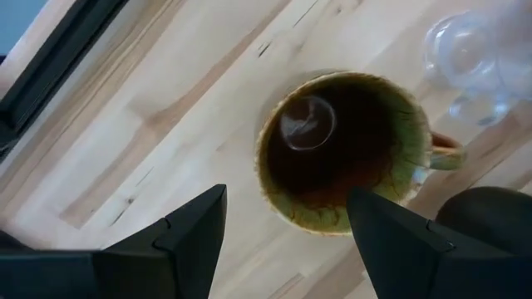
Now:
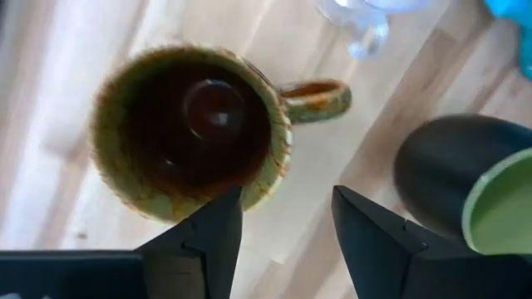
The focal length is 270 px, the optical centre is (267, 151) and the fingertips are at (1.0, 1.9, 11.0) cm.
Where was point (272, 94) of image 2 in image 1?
[427, 139]
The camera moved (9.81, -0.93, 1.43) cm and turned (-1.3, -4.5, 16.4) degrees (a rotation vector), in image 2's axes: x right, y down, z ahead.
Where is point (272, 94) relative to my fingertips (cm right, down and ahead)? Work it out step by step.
In image 1: (427, 139)
Lens distortion: small
With the camera's turn undone = (427, 139) rotated by (1.3, 4.5, -16.4) degrees = (446, 82)
Disparity in x = 446 - 272 = 174 px
Pixels from centre = 446 - 267 = 179 px
Depth = (focal length · move right - pixels from centre · move ahead) / disparity = (270 · 9.81 - 179 · 1.43) / 174 = (2648.7 - 255.97) / 174 = 2392.73 / 174 = 13.8 cm
Right of the camera = (x - centre x) · depth / focal length = (272 - 267) · 13.8 / 270 = 0.3 cm
Down from the camera = (y - centre y) · depth / focal length = (94 - 151) · 13.8 / 270 = -2.9 cm
From the fingertips = (right, down, depth) - fingertips = (0.3, -2.9, 13.8) - (1.0, 1.9, 11.0) = (-0.7, -4.8, 2.8) cm
Would the fingertips close on that exact spot? no
